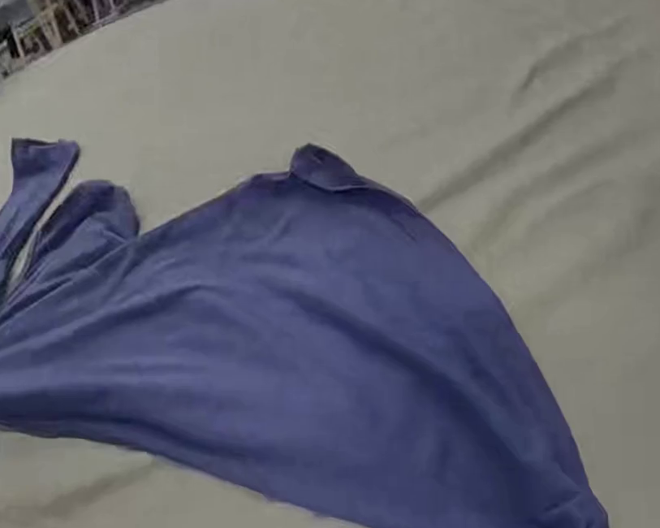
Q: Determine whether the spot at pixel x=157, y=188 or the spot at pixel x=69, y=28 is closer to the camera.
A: spot at pixel x=157, y=188
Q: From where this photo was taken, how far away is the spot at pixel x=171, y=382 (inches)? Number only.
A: 10.8
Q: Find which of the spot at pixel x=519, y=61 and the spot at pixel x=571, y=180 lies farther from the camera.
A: spot at pixel x=519, y=61
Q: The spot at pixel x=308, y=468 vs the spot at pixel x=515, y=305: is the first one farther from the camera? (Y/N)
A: N
